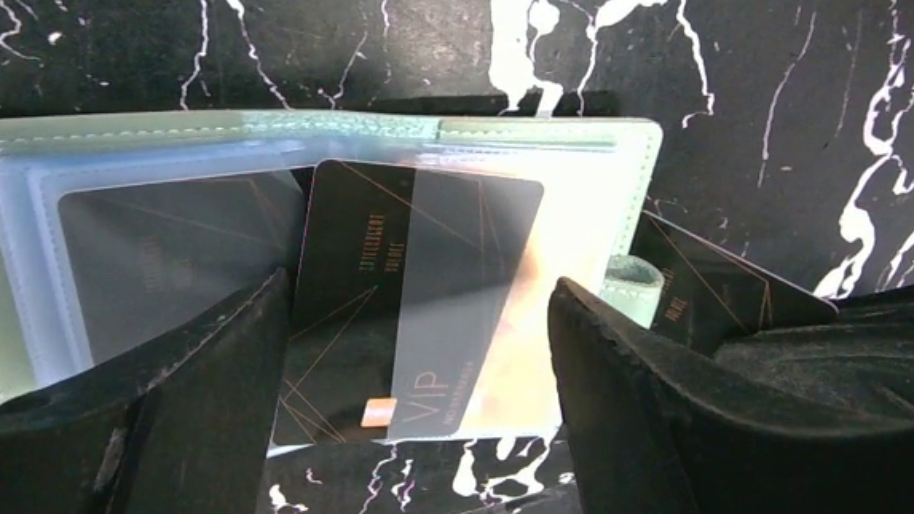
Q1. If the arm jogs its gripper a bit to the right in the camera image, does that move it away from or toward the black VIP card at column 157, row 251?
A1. Away from.

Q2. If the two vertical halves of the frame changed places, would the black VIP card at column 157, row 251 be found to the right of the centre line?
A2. Yes.

